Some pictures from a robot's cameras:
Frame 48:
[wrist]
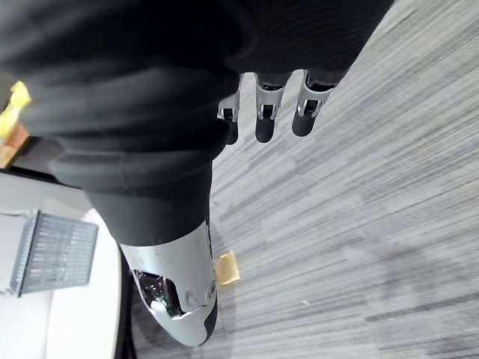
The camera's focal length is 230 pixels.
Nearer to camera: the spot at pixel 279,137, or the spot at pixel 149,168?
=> The spot at pixel 149,168
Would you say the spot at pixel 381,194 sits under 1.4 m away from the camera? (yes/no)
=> Yes
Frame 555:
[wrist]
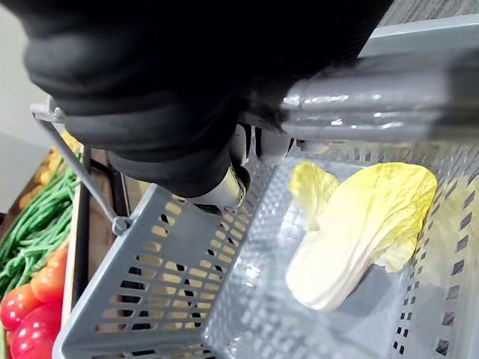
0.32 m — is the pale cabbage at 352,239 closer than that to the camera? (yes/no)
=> Yes
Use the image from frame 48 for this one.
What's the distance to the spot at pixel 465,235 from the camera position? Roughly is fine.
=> About 0.48 m
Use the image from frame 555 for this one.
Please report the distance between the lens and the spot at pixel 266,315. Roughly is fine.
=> About 0.29 m
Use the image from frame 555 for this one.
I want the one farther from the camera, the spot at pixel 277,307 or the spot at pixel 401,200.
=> The spot at pixel 277,307
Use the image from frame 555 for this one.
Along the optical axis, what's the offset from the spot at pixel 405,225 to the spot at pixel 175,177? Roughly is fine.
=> About -0.14 m
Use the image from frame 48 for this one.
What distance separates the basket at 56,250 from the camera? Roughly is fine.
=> About 0.87 m
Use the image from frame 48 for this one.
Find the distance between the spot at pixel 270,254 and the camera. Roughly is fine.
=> About 0.80 m
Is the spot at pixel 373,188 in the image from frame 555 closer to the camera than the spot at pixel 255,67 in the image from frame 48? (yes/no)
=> No
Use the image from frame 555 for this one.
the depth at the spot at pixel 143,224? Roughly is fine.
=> About 0.23 m
